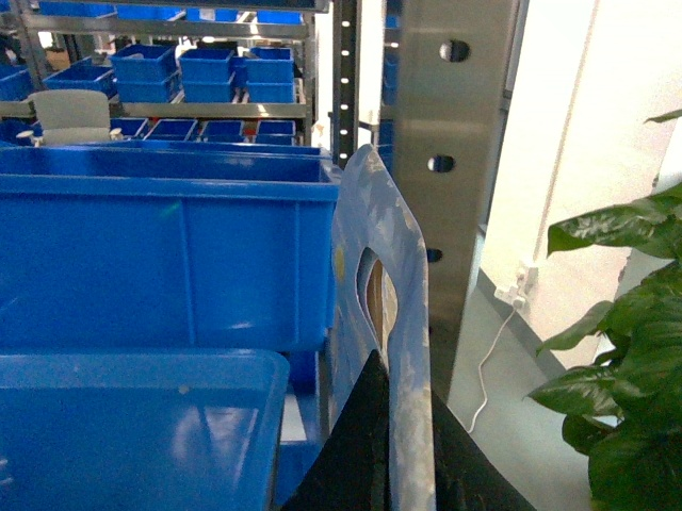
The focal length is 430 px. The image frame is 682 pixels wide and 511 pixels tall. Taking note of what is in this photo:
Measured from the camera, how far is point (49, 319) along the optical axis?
1.274 ft

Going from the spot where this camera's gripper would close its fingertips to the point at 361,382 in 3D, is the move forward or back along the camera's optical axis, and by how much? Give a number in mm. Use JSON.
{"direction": "back", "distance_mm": 19}

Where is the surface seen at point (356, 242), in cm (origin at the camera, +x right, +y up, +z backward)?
(0.2, 0.7, -11.9)

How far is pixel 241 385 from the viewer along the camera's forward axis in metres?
0.386

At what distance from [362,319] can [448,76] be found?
13.6 centimetres

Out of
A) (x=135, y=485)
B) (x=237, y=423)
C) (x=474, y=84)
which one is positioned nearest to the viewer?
(x=474, y=84)

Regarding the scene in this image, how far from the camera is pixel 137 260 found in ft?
1.227

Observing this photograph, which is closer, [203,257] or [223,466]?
[223,466]

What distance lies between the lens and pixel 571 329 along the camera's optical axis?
98.5 centimetres

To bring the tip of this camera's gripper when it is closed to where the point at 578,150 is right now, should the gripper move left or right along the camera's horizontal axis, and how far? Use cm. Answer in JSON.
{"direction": "right", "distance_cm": 71.8}

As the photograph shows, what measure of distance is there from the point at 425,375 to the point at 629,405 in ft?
2.843

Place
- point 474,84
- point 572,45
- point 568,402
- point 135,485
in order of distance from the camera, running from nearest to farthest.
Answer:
1. point 474,84
2. point 135,485
3. point 568,402
4. point 572,45

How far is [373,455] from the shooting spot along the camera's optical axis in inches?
2.65

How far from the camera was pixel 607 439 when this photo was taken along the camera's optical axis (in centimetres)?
84.3

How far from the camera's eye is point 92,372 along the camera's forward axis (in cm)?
38.5

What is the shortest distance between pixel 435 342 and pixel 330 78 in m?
0.658

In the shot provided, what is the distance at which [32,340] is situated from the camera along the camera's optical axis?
0.394m

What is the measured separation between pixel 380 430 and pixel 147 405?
0.353 meters

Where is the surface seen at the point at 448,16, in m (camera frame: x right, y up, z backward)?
(0.044, 0.109, -0.184)

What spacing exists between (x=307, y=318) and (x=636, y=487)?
77.8cm

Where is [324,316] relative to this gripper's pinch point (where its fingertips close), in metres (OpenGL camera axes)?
(-0.032, -0.027, -0.318)

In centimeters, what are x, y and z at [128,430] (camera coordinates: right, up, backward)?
(-17.5, -13.2, -33.8)

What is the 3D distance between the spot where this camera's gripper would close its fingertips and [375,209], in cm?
3.7

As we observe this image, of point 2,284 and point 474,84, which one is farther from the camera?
point 2,284

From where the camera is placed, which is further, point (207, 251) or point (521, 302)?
point (521, 302)

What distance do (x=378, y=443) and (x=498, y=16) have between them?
0.187 meters

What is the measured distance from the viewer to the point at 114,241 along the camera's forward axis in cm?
36.6
